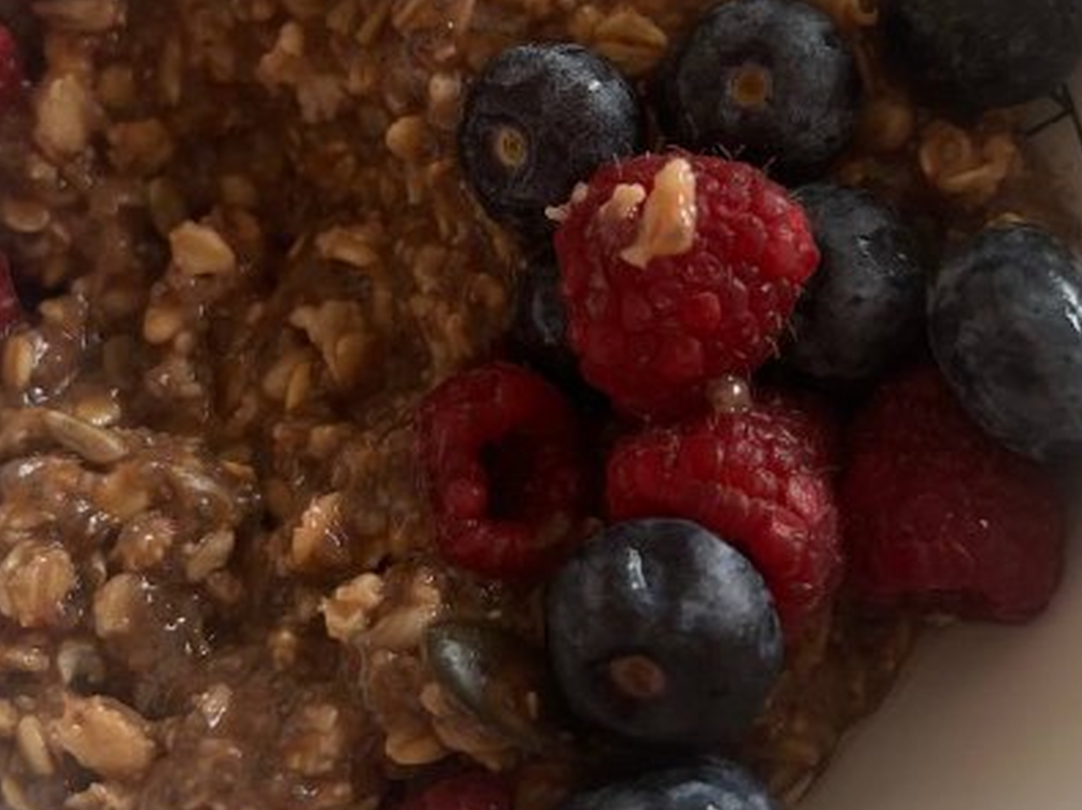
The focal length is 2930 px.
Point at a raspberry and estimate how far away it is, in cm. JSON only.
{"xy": [677, 277], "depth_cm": 21.5}
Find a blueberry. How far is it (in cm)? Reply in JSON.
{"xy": [1042, 343], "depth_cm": 21.3}
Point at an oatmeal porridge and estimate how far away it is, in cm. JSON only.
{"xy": [346, 285], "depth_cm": 24.7}
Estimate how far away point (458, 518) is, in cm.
22.3
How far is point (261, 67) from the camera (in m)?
0.25
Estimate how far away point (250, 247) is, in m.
0.25
